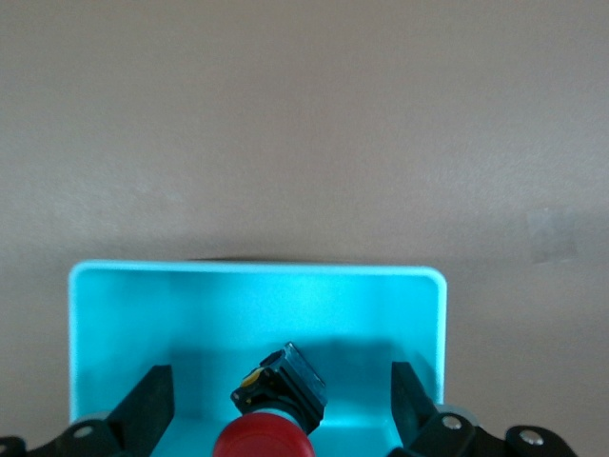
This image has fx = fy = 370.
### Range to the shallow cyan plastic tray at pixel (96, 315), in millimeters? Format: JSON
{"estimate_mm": 149}

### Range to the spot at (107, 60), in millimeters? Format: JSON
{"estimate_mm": 206}

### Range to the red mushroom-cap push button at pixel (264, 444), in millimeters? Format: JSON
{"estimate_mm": 129}

